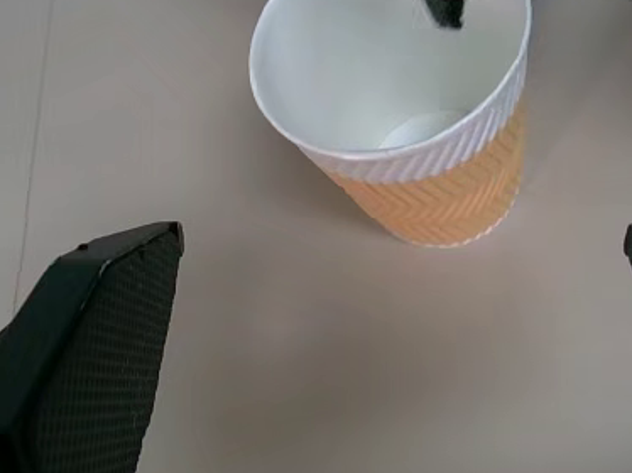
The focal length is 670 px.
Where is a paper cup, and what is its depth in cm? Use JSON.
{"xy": [401, 105], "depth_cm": 23.7}
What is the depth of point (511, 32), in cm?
17.4
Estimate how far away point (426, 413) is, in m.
0.209
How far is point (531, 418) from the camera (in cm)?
19.8
